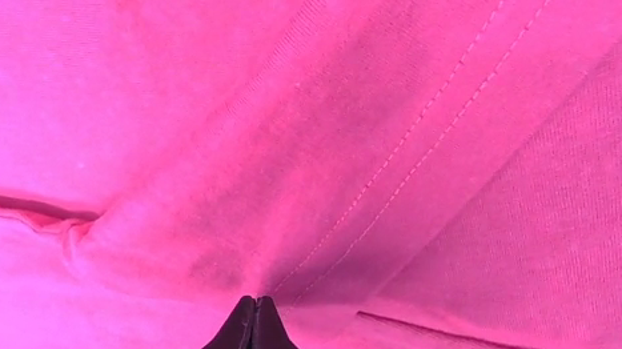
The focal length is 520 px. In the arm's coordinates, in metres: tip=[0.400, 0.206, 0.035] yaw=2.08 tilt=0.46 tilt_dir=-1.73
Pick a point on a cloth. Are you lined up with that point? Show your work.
Cloth: at (416, 128)
Going straight down, the gripper lands at: (269, 283)
Gap right in the image ≈ 0.036 m
Gap up in the image ≈ 0.054 m
Image right, in the arm's axes = (cos(yaw), sin(yaw)) = (cos(2.08), sin(2.08)) = (-0.487, 0.873)
Image up, in the arm's axes = (-sin(yaw), cos(yaw)) = (-0.873, -0.487)
Move = gap right × image right + gap up × image up = 0.036 × (-0.487, 0.873) + 0.054 × (-0.873, -0.487) = (-0.065, 0.005) m
New position = tip + move = (0.400, 0.206) + (-0.065, 0.005) = (0.335, 0.211) m
Length of the move = √((-0.065)² + 0.005²) = 0.065 m
Lined up (within 0.02 m)? 0.065 ≥ 0.02, so no
